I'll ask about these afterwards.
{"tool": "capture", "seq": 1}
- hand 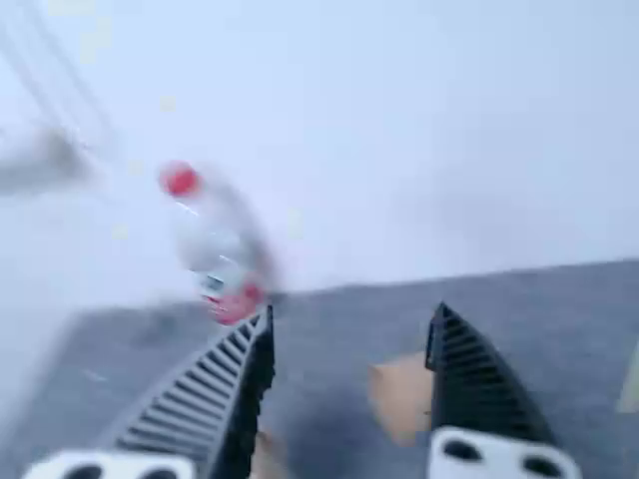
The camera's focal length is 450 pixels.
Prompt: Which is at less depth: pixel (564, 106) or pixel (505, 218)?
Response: Pixel (564, 106).

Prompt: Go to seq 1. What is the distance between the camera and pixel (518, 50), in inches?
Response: 14.1 inches.

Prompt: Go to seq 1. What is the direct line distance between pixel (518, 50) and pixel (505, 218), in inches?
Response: 7.0 inches.

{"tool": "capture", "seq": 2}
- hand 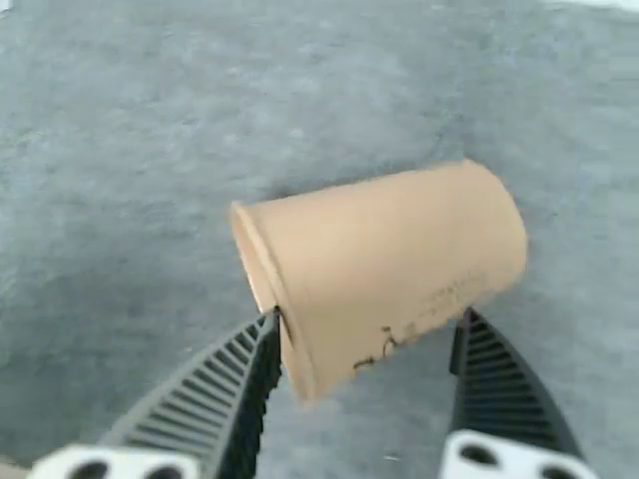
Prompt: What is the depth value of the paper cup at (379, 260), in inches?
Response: 5.2 inches.

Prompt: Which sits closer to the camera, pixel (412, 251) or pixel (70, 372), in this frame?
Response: Pixel (412, 251).

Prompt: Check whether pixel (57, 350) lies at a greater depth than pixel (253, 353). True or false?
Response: True.

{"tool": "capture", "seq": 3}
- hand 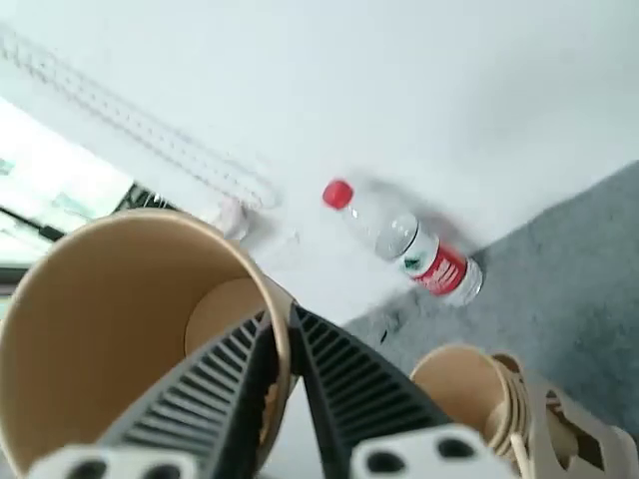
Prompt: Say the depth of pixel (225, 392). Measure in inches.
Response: 3.6 inches.

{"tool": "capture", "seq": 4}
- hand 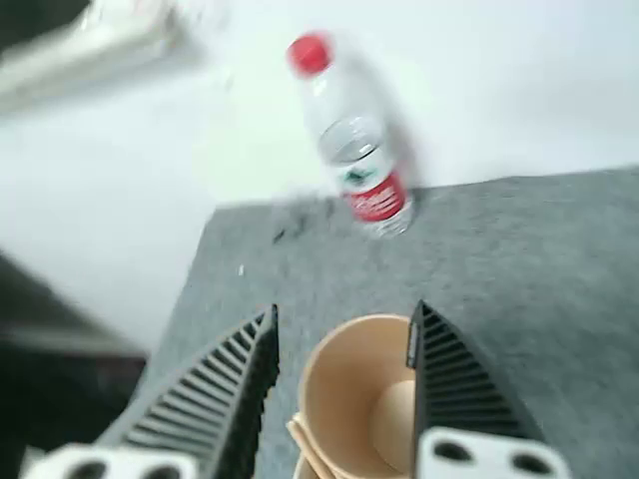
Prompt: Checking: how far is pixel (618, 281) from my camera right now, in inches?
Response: 14.9 inches.

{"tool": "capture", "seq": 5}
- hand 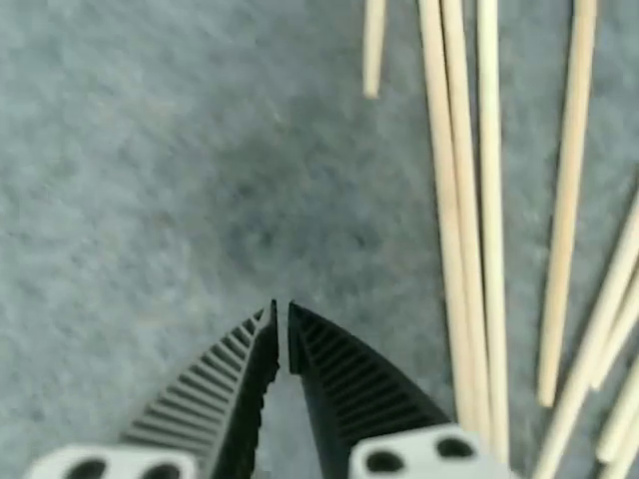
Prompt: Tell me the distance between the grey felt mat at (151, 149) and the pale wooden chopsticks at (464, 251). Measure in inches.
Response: 3.7 inches.

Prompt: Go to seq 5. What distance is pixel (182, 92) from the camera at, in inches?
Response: 5.1 inches.

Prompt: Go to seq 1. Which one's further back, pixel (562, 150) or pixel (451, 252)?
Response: Pixel (451, 252).

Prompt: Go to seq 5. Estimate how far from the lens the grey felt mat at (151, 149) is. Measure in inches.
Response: 5.2 inches.

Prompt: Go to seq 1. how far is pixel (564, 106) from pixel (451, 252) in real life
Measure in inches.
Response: 7.5 inches.

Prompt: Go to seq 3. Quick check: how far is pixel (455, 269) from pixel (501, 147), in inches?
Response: 6.2 inches.

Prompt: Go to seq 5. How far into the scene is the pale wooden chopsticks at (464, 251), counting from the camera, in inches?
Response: 5.1 inches.

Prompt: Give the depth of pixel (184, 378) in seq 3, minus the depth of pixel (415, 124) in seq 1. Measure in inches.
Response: -12.6 inches.

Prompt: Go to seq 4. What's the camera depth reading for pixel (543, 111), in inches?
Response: 15.7 inches.

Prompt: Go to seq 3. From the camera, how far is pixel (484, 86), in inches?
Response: 16.6 inches.

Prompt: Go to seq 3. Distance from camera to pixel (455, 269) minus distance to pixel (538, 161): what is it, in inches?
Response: 3.4 inches.

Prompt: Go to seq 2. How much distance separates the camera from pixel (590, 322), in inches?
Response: 6.9 inches.

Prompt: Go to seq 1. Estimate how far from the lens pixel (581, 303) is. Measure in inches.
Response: 18.9 inches.

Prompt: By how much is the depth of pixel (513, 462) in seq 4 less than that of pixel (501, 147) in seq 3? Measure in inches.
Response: 15.1 inches.

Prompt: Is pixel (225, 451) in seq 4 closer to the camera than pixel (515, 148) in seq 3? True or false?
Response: True.

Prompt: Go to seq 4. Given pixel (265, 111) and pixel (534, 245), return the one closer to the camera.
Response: Pixel (534, 245).

